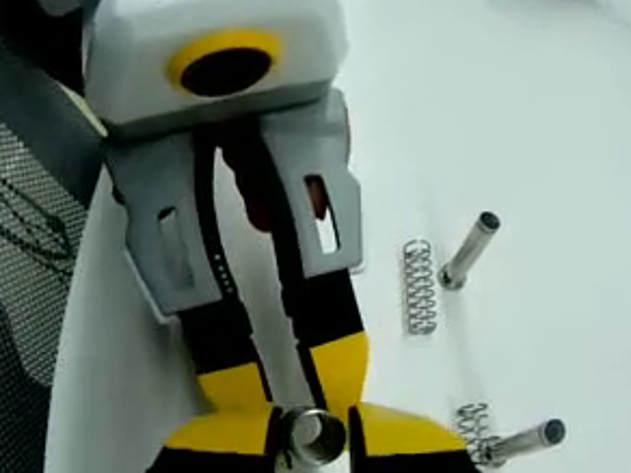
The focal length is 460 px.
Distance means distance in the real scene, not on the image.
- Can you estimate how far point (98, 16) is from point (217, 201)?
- Looks like 0.187 metres.
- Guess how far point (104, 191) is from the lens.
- I'd estimate 0.267 metres.
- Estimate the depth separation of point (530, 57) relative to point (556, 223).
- Depth difference is 0.118 metres.
